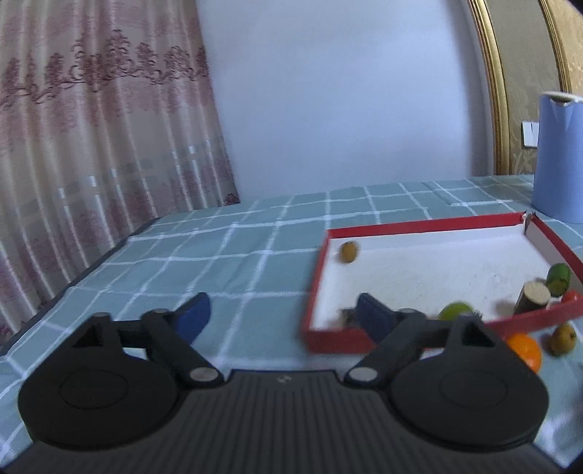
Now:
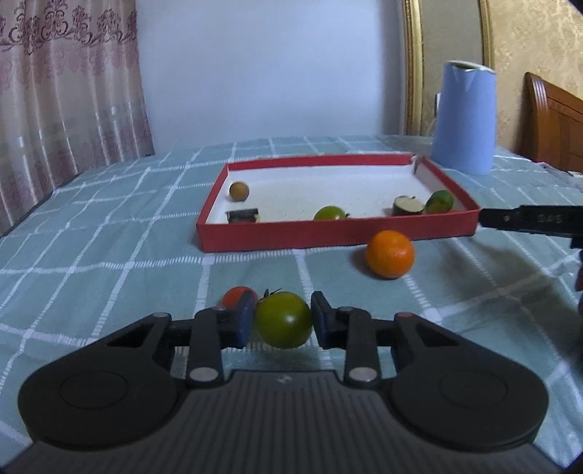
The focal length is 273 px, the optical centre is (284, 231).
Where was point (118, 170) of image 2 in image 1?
[200, 220]
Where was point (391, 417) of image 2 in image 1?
on the gripper
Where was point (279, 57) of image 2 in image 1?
[360, 91]
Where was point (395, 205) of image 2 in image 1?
[524, 295]
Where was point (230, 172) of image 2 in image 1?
[331, 241]
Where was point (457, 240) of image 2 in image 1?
[571, 325]
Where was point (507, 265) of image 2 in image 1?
out of view
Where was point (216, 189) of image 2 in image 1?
[320, 268]
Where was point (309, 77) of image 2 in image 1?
[393, 111]
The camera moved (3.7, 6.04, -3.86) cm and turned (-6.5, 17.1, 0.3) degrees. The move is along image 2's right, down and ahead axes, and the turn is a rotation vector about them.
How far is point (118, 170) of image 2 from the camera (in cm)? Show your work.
Same point in image 1: (200, 220)
Lens distortion: too large to triangulate
Estimated depth ≈ 57.7 cm
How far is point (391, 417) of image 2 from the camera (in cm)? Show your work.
Same point in image 1: it moves with the camera, so can't triangulate
Estimated depth ≈ 4.4 cm
